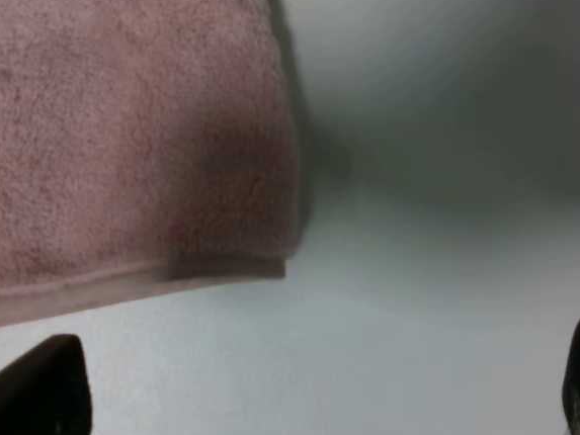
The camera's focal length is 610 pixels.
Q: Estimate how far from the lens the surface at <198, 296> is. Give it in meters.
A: 0.183 meters.
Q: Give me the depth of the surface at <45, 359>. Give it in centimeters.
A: 9.8 centimeters.
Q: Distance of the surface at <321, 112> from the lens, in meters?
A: 0.174 meters.
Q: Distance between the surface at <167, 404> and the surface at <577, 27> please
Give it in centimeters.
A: 15.9 centimeters.
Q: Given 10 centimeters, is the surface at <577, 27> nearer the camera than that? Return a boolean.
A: False
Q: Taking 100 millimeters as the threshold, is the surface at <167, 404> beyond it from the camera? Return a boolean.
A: True
